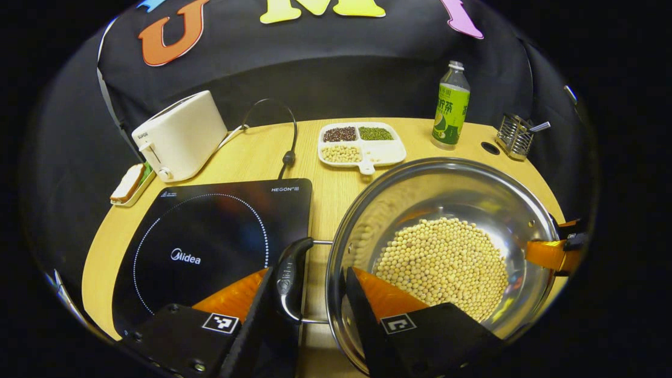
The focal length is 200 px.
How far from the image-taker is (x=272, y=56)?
0.378 metres

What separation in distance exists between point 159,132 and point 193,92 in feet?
0.999

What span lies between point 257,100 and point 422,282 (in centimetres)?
58.3

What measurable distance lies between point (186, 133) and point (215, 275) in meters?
0.317

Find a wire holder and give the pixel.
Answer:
(515, 137)

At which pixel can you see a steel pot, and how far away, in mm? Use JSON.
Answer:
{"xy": [444, 195], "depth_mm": 204}

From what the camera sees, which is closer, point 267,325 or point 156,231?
point 267,325

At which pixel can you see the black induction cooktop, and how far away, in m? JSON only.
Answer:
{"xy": [202, 236], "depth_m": 0.173}

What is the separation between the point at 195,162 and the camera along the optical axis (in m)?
0.317

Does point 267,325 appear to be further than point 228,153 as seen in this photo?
No

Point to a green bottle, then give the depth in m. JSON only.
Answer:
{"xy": [450, 106], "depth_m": 0.271}

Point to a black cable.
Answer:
[290,158]

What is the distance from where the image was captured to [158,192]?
29.6 centimetres

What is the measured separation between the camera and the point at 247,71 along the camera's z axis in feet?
1.298

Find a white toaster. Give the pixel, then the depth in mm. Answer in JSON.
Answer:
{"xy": [181, 133], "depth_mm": 267}

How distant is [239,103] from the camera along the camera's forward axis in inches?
18.08

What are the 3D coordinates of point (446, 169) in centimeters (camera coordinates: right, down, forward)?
(12.0, -2.4, 18.4)

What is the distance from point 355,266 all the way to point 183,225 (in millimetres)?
209

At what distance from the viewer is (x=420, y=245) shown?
190 mm

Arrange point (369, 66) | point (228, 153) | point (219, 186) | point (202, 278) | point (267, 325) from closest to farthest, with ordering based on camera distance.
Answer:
point (267, 325), point (202, 278), point (219, 186), point (228, 153), point (369, 66)

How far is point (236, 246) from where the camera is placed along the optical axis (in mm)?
167

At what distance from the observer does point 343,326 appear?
0.091 meters

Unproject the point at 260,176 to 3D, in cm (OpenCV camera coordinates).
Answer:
(-13.0, -2.6, 31.8)
